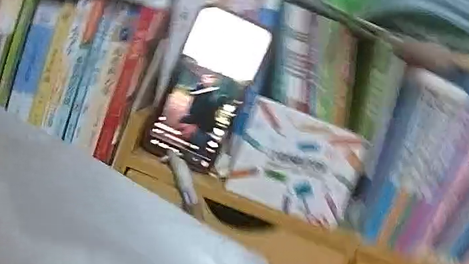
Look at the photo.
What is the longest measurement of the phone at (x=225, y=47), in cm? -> Approximately 15.2 cm
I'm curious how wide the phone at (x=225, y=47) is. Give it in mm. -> Approximately 72 mm
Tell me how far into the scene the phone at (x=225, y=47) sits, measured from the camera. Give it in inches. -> Approximately 18.9 in
